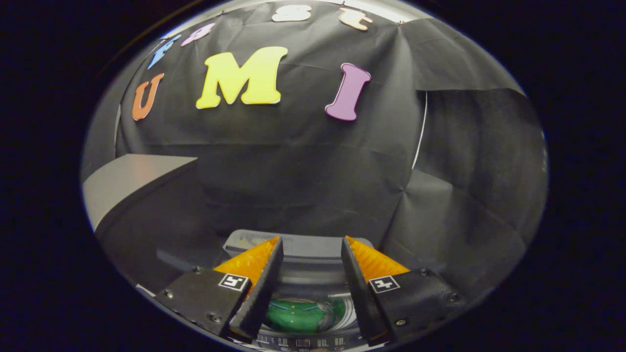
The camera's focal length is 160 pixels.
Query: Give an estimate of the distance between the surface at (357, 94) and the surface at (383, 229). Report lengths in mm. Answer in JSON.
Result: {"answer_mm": 734}
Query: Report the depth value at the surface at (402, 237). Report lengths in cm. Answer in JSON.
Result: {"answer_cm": 60.7}
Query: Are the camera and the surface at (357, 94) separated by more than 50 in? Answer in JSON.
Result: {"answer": false}
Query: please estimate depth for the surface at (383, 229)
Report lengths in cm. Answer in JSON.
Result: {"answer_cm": 70.7}
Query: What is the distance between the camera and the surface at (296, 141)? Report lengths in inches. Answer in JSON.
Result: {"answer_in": 24.8}
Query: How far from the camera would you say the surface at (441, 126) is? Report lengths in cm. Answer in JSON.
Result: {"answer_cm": 45.4}
